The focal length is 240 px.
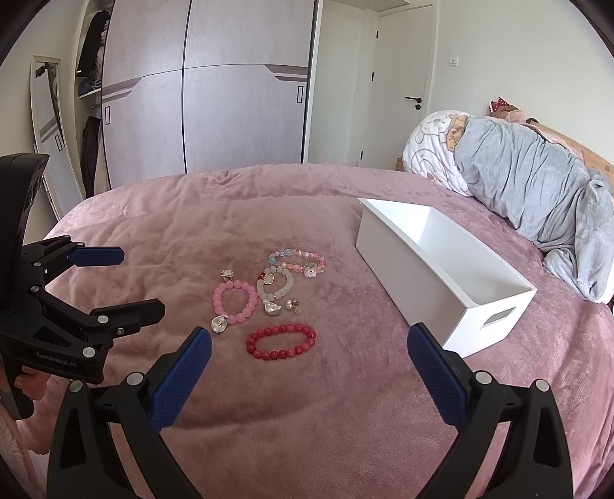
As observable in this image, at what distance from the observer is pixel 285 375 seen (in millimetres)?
229

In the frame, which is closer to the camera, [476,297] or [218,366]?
[218,366]

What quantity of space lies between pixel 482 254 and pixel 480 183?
0.637m

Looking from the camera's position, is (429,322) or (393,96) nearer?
(429,322)

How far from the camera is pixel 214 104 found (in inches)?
54.91

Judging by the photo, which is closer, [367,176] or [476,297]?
[476,297]

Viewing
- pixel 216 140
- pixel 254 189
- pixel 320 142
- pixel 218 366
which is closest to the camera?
pixel 218 366

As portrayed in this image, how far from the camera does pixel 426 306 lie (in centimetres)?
25.4

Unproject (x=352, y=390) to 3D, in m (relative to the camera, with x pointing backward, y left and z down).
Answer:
(-0.215, -0.047, 0.143)

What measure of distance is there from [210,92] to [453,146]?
5.007ft

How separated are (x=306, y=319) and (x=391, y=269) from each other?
14.2 cm

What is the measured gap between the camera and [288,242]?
43.4 centimetres

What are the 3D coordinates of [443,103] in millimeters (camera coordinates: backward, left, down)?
(-1414, -1053, -1146)

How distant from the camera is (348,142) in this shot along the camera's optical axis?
8.360 ft

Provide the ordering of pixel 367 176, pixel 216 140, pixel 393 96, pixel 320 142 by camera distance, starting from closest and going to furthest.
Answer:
pixel 367 176 < pixel 216 140 < pixel 393 96 < pixel 320 142

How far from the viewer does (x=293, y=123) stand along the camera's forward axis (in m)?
1.687

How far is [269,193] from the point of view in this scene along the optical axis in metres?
0.585

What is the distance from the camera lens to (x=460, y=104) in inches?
50.33

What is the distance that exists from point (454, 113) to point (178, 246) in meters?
1.208

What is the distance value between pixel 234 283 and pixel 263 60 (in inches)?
67.30

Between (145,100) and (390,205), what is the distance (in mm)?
1761

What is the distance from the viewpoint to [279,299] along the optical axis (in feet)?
1.077

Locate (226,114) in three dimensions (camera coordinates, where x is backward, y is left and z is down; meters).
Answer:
(-1.466, 0.572, -0.957)
